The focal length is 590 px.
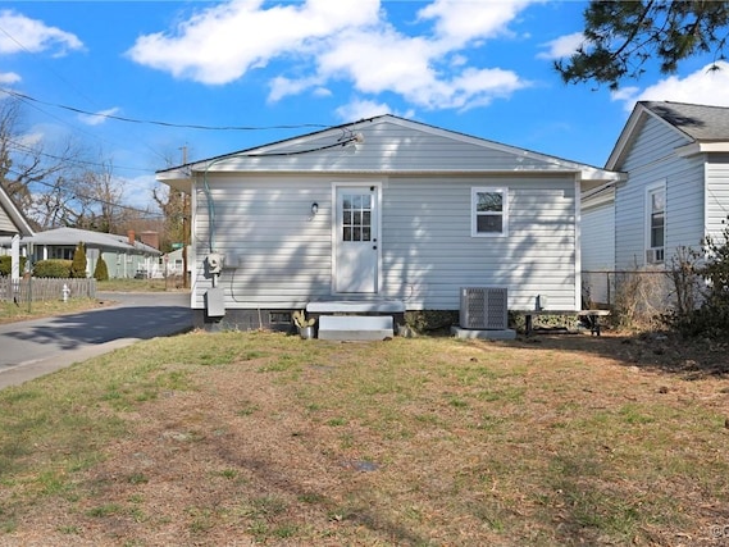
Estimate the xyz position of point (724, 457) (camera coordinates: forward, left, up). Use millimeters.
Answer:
(3775, -2337, -1197)

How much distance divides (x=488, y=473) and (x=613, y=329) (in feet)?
27.2

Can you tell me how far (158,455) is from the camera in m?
4.28

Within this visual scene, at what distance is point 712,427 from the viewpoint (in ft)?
14.5

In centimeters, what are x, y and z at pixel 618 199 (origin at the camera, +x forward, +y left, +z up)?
(1565, -679, 199)

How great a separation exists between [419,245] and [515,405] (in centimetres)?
585

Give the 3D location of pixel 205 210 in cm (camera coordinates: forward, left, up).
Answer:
(1090, 290, 115)

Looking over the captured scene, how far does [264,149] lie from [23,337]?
657 cm

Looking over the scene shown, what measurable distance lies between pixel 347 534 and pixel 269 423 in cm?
215

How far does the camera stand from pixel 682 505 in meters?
3.13

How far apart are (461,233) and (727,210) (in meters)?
5.29

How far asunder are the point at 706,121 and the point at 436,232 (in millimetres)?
6764

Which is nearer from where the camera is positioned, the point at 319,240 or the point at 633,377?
the point at 633,377

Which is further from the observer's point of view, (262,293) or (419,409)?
(262,293)

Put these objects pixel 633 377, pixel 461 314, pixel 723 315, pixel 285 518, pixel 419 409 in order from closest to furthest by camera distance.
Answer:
pixel 285 518 → pixel 419 409 → pixel 633 377 → pixel 723 315 → pixel 461 314

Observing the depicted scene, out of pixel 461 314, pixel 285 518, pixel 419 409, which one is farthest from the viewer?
pixel 461 314

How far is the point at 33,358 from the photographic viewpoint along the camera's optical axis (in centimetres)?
963

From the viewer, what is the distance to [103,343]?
11.1 metres

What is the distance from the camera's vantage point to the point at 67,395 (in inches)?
245

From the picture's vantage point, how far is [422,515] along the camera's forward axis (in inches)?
124

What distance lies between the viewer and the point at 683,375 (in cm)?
632

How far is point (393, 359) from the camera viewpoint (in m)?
7.85

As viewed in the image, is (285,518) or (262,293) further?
(262,293)
